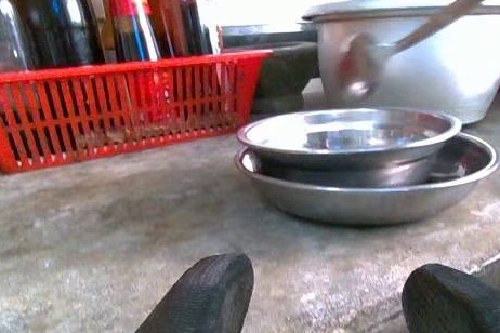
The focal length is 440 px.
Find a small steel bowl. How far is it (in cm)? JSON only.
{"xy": [334, 138], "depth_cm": 32.8}
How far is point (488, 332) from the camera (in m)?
0.07
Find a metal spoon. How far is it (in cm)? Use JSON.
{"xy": [362, 66], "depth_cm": 42.8}
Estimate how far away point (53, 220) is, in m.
0.28
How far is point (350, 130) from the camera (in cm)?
33.0
